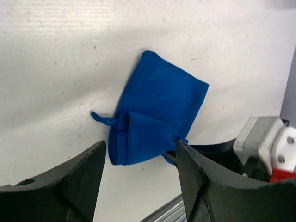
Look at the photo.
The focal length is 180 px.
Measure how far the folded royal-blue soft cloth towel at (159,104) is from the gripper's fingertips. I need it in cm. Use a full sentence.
The separation between the fingertips and the folded royal-blue soft cloth towel at (159,104) measures 12.8 cm.
